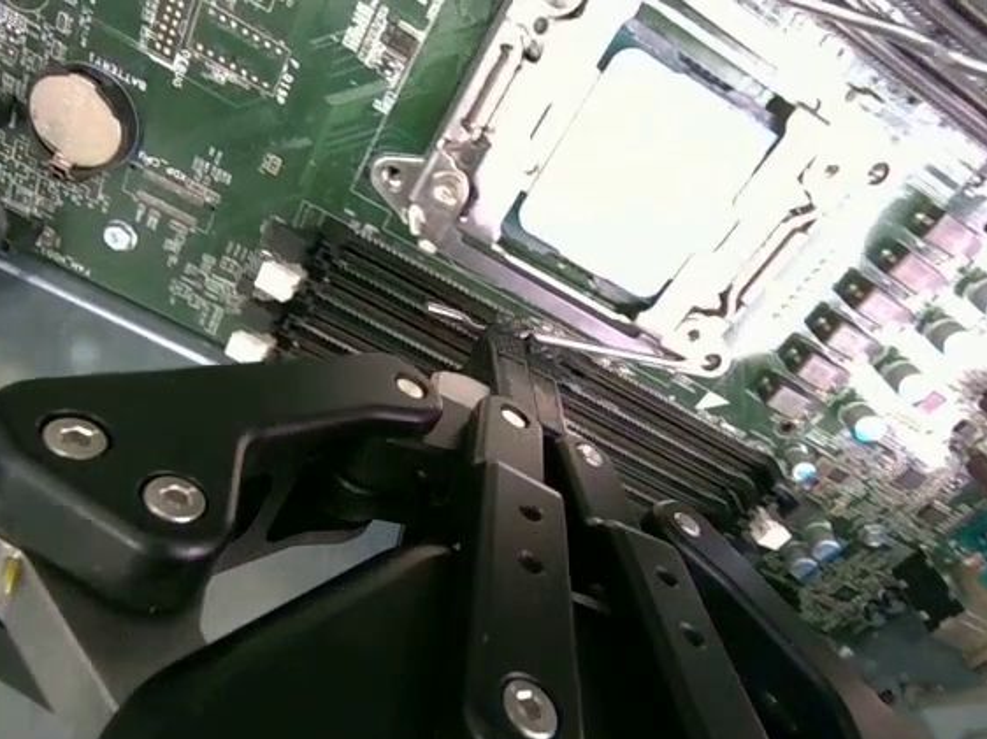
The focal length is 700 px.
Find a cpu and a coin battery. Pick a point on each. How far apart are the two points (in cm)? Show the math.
Cpu: pixel (655, 162), depth ≈ 14.8 cm
Coin battery: pixel (71, 107), depth ≈ 15.0 cm
Offset in the image plane ≈ 12.7 cm
Depth offset = 15.0 - 14.8 = 0.2 cm
Straight-line distance = √(offset in the image plane² + depth offset²) = √(12.7² + 0.2²) = 12.7 cm
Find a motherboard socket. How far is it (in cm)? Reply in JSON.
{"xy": [455, 174], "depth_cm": 15.4}
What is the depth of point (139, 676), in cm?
6.5
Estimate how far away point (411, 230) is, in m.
0.162
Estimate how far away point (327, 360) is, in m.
0.108
